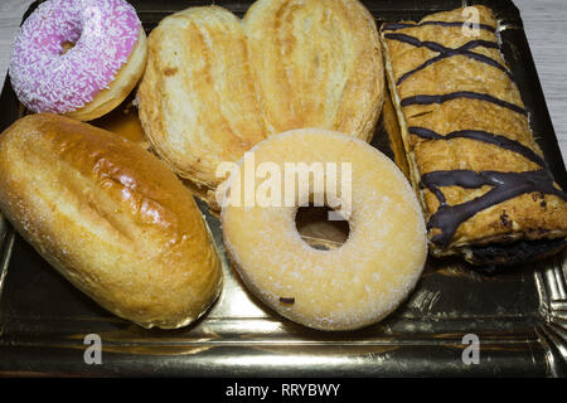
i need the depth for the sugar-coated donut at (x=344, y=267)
I'd say 12.4 in.
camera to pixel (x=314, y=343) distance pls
13.1 in, roughly.
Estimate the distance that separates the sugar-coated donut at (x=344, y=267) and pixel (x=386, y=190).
The distance is about 1.6 in.
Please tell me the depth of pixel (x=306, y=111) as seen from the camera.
The camera is 14.1 in from pixel (x=306, y=111).
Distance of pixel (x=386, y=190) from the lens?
Roughly 12.9 in from the viewpoint.
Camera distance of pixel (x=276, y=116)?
Looks like 14.1 in.
